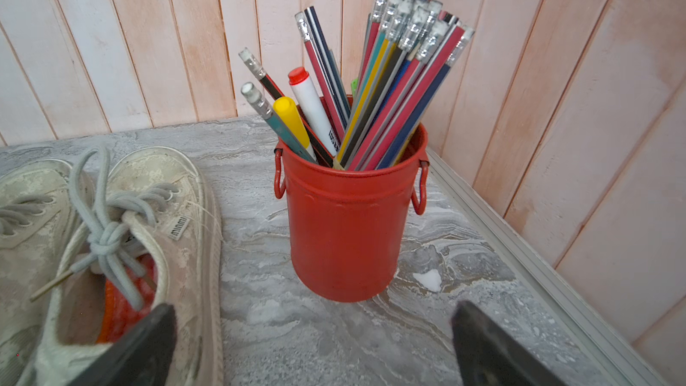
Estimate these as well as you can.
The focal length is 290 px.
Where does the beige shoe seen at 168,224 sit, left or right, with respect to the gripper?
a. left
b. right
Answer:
a. left
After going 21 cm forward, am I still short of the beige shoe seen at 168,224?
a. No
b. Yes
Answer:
a. No
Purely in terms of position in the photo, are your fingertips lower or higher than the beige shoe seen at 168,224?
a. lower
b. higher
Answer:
a. lower
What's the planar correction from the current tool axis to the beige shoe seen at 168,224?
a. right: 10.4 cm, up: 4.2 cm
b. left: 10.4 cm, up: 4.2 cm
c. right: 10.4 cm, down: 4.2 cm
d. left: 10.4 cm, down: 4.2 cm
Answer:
d. left: 10.4 cm, down: 4.2 cm
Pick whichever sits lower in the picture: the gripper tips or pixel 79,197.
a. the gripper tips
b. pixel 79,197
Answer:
a. the gripper tips
